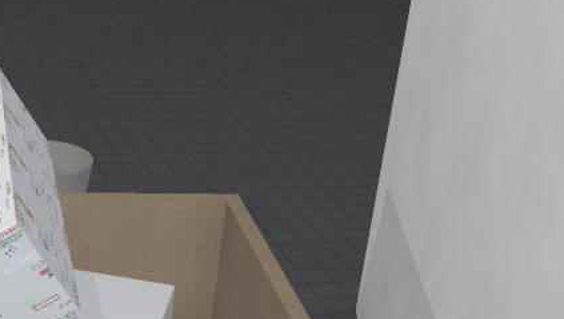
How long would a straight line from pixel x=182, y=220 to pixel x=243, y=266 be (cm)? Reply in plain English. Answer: Just about 6.5 cm.
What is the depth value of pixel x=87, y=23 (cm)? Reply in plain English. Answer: Maybe 155.5 cm.
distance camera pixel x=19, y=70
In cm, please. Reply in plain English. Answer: Around 131.7 cm.
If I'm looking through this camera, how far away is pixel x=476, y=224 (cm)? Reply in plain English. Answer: 52.3 cm.
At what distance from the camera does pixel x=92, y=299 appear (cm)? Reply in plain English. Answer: Estimated at 64.0 cm.
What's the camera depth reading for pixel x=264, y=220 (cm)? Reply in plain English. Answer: Somewhere near 100.4 cm.
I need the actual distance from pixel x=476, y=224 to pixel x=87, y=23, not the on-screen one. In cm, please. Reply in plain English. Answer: 112.2 cm or so.
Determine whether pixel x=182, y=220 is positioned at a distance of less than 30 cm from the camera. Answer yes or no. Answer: No
